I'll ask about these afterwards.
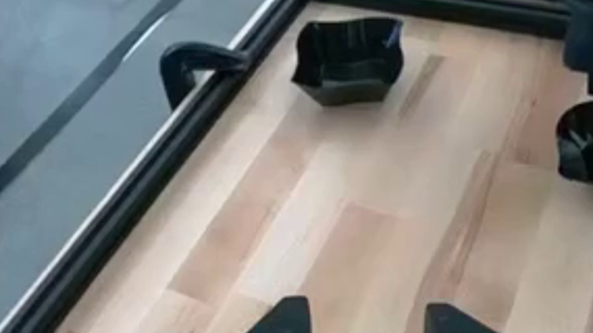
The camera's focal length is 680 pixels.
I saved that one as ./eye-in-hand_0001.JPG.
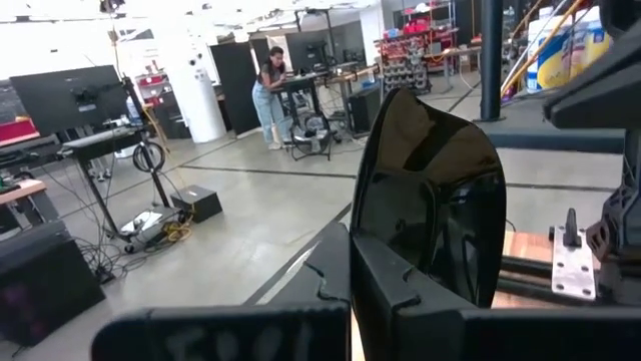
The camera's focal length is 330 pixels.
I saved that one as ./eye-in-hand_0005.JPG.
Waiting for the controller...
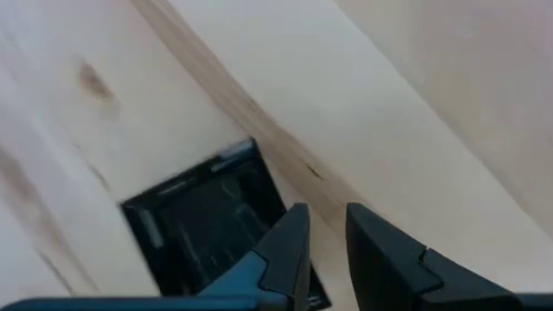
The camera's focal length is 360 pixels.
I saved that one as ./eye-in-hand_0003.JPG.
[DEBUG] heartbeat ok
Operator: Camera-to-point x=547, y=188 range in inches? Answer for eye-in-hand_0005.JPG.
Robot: about 95.6 in
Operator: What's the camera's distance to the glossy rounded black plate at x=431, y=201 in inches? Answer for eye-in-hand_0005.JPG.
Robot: about 5.4 in
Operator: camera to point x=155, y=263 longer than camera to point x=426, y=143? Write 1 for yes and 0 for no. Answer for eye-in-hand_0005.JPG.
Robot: 1
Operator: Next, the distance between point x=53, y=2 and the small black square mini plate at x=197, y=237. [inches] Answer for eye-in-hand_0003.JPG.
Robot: about 4.7 in
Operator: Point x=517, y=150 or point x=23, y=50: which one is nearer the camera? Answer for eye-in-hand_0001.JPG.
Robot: point x=517, y=150
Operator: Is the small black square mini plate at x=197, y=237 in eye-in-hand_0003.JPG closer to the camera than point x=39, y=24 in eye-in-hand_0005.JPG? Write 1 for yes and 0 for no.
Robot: 1
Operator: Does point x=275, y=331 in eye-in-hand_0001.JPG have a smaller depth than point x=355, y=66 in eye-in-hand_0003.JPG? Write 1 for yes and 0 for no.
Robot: 1
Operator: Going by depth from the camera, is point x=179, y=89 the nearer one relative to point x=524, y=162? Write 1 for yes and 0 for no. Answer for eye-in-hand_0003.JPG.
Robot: 0
